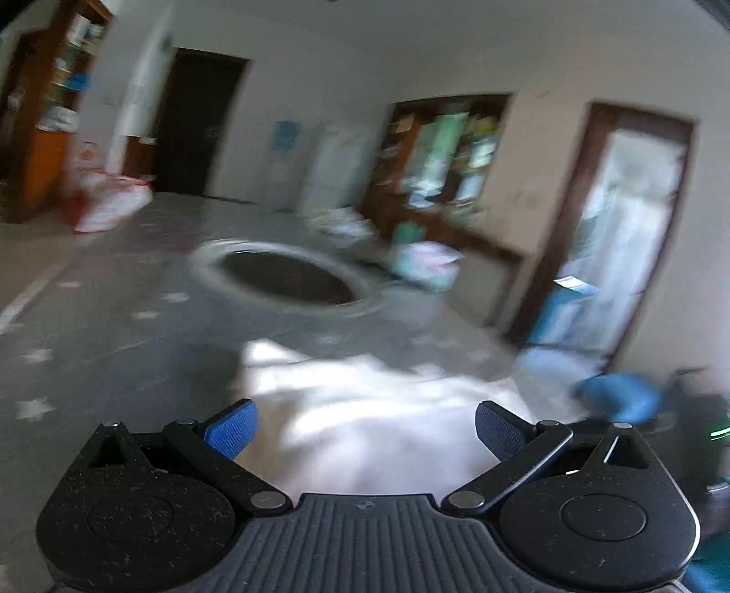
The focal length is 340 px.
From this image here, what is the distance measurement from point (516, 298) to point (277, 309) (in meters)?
2.151

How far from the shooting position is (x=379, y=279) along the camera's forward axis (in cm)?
66.2

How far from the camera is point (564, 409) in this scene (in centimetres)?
39.6

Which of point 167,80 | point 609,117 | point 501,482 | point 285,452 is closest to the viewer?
point 501,482

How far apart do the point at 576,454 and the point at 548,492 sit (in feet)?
0.106

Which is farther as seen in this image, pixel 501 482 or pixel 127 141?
pixel 127 141

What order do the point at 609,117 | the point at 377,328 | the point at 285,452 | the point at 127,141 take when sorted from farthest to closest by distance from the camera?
the point at 127,141 → the point at 609,117 → the point at 377,328 → the point at 285,452

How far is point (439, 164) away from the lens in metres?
3.684

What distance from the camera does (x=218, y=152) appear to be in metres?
3.602

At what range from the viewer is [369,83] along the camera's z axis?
3711mm

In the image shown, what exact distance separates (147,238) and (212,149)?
4.023 m

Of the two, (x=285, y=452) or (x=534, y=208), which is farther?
(x=534, y=208)

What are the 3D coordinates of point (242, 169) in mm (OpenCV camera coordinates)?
(-1592, -1921, 3808)

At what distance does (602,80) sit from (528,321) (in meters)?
1.918

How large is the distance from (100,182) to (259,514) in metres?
3.384

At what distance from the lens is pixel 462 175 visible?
3000 mm

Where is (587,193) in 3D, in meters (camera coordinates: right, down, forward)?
(1.512, -0.875, 1.856)

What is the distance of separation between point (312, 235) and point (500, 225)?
1987mm

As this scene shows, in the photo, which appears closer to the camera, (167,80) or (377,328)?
(377,328)

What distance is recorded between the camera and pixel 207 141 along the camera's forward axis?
3.492 meters

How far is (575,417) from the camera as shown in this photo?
388 mm

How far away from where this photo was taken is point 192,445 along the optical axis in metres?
0.078

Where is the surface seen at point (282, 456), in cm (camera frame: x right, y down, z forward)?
(-5.0, 7.9, 18.3)
